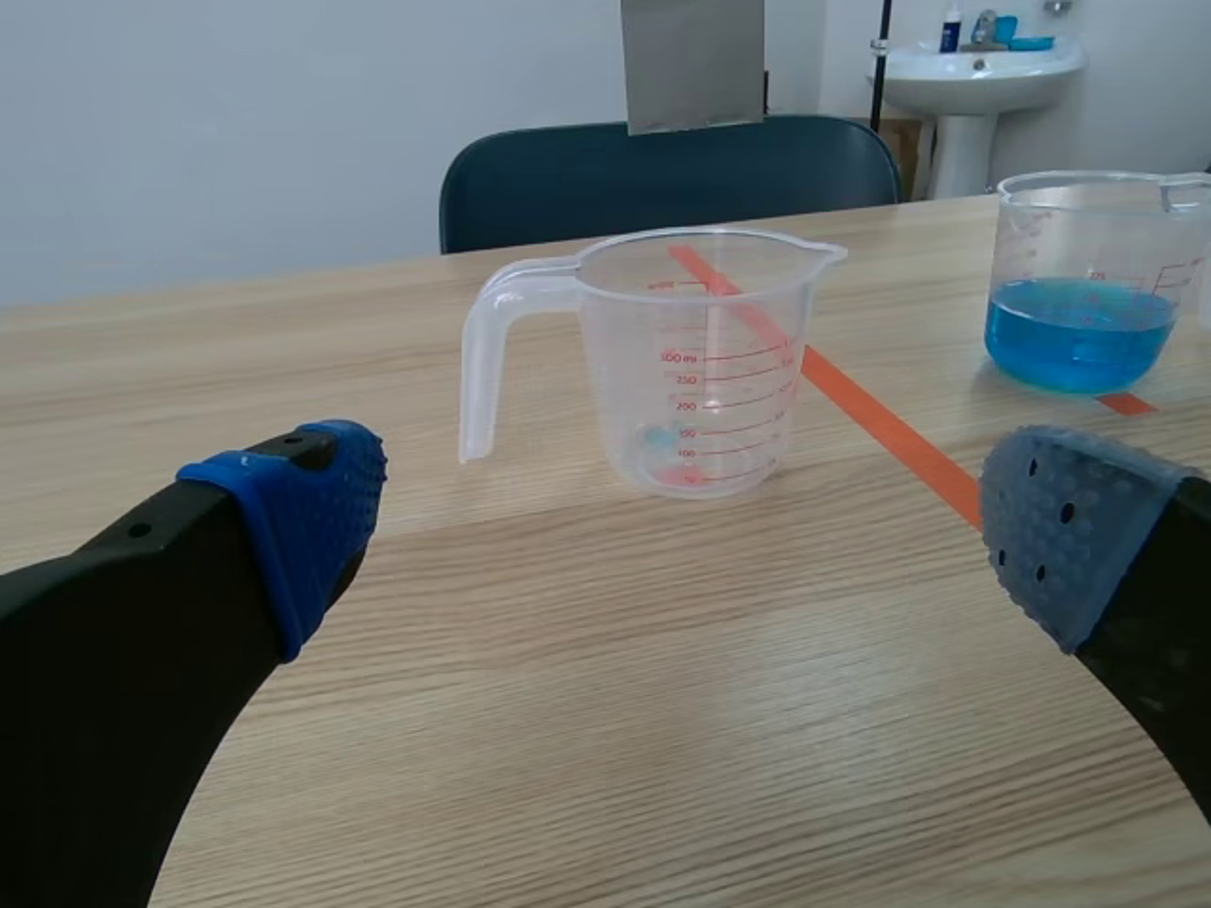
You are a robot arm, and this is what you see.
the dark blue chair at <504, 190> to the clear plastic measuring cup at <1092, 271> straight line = 49.9 centimetres
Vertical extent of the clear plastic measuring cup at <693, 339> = 8.6 centimetres
